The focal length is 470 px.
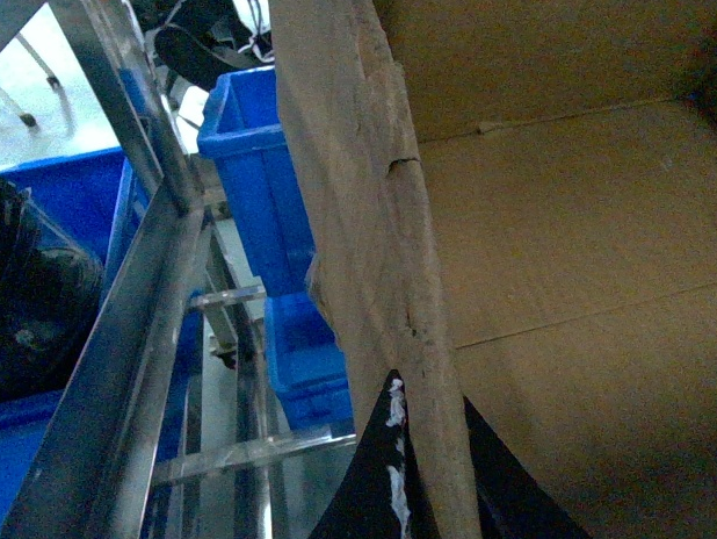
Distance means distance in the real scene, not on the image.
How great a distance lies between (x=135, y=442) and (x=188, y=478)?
0.177 ft

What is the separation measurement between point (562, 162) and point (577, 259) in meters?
0.08

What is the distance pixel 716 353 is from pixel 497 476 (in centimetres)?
27.0

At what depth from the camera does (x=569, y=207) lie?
0.31m

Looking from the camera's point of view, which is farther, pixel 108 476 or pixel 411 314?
pixel 108 476

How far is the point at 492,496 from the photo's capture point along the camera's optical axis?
0.06 m

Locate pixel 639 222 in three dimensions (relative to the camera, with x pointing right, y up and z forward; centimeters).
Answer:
(18.8, 3.2, 30.5)

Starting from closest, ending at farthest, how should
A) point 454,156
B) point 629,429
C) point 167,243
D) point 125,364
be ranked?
point 629,429
point 454,156
point 125,364
point 167,243

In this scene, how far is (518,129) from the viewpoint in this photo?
34.5cm

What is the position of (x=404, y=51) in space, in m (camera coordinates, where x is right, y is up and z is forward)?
(0.026, 0.124, 0.268)

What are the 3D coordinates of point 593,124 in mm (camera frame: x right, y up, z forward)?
(176, 109, 346)

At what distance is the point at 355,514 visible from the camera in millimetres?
60

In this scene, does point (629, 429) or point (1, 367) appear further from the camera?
point (1, 367)

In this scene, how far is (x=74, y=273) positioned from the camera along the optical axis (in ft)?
1.98

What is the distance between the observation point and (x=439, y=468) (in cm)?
6.9

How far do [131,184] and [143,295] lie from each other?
257 millimetres

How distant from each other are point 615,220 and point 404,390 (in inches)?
11.21

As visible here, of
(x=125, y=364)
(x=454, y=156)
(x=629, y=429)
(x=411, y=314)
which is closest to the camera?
(x=411, y=314)

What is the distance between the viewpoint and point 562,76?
30.9 centimetres

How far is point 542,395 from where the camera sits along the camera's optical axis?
0.25m

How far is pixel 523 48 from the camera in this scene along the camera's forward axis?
28.1cm

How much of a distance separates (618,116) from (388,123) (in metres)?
0.35

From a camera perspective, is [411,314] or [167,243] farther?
[167,243]
